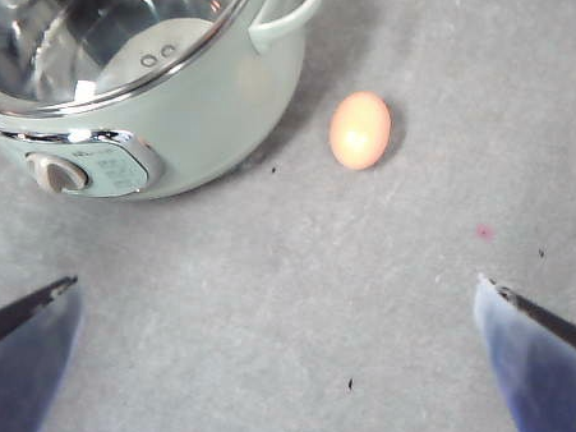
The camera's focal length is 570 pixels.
- Turn the image a quarter turn counterclockwise. Which of the pot handle or the knob would then be further left?
- the pot handle
- Which border of the image, right or left, is farther from the knob?
- right
- From the camera, which is not to the right of the other, the knob or the egg at (x=360, y=122)?
- the knob
- Which side of the lid would you tap to send it away from the middle of the picture, right or left?
- right
- In which direction, rightward or leftward from the camera, would a sideways sweep of the pot handle bring it into contact with the egg at (x=360, y=122)?
- rightward
- To touch the lid and then the pot handle, should the gripper travel to the right or left?
- right
